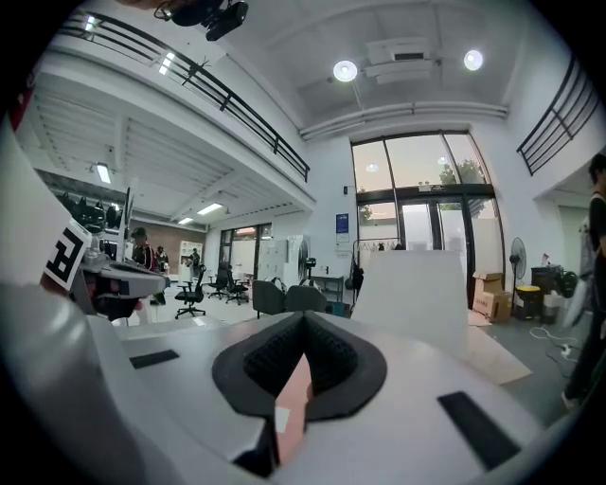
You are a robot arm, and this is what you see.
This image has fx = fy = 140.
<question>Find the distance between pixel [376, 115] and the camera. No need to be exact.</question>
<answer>Approximately 275 cm.</answer>
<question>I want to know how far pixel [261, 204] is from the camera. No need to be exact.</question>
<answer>393 cm.</answer>
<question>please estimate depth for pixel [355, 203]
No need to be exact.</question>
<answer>318 cm, roughly.</answer>
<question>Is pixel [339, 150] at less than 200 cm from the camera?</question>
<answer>No.</answer>
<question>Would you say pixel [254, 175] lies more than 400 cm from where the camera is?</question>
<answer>No.</answer>
